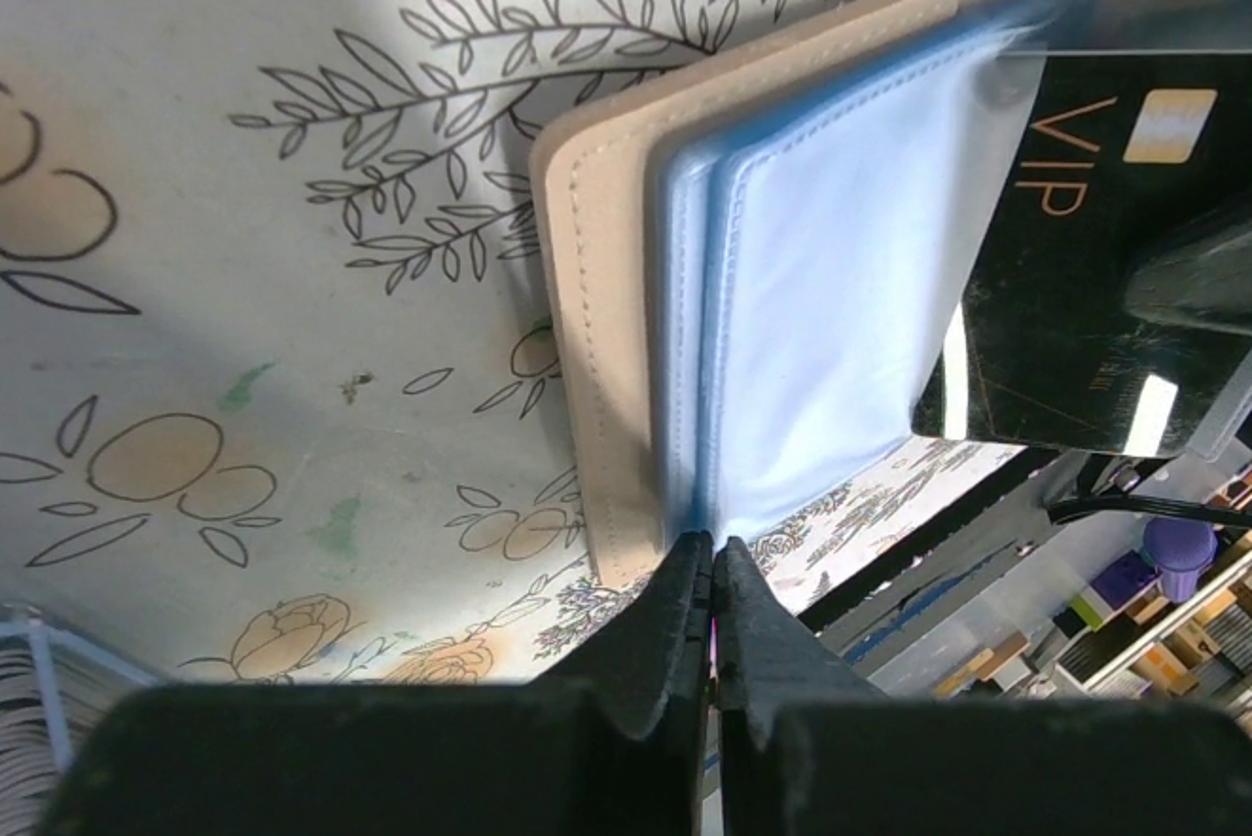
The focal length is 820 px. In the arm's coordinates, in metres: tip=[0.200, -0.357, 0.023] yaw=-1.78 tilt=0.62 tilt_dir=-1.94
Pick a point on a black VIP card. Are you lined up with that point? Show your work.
Black VIP card: at (1162, 127)
Spot straight below the gripper: (672, 500)
Gap right in the picture ~ 0.069 m
Gap up in the picture ~ 0.067 m
Picture right, in the arm's axes = (cos(yaw), sin(yaw)) = (cos(-1.78), sin(-1.78)) = (-0.208, -0.978)
Picture up, in the arm's axes = (-sin(yaw), cos(yaw)) = (0.978, -0.208)
Move = gap right * picture right + gap up * picture up = 0.069 * (-0.208, -0.978) + 0.067 * (0.978, -0.208) = (0.051, -0.081) m
New position = tip + move = (0.200, -0.357) + (0.051, -0.081) = (0.251, -0.438) m
Length of the move = sqrt(0.051**2 + (-0.081)**2) = 0.096 m
Lined up (within 0.02 m)? 0.096 >= 0.02, so no
